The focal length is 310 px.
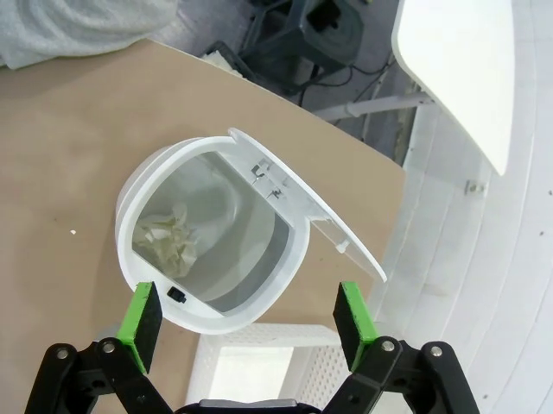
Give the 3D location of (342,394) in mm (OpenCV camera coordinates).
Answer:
(18, 51, 77)

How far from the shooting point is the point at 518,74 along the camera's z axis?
3.737ft

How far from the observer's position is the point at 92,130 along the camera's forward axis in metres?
0.265

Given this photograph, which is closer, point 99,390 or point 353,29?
point 99,390

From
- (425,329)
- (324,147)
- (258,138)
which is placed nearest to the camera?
(258,138)

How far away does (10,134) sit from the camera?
0.220 meters

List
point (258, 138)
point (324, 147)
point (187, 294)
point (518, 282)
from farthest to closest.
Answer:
point (518, 282) > point (324, 147) > point (258, 138) > point (187, 294)

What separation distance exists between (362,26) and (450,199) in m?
0.949

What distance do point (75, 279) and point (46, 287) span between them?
0.122 feet

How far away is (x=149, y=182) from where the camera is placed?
17.9cm

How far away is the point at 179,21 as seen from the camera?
1.064 metres

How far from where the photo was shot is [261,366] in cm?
41.5

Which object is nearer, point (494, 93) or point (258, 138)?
point (258, 138)

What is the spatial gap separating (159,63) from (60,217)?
0.618 ft

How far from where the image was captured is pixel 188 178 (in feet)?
1.052

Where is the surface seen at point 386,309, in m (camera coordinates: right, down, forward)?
(0.609, 0.527, 1.617)

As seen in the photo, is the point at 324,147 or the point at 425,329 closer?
the point at 324,147

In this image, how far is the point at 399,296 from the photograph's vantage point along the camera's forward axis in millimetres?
1566

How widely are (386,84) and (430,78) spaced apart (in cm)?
138.2

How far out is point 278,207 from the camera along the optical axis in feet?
0.787

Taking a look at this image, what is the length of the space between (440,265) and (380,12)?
156.1 cm

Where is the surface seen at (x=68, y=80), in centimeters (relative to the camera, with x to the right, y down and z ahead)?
(-20.6, -13.3, 24.1)

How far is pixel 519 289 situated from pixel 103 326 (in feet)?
4.808
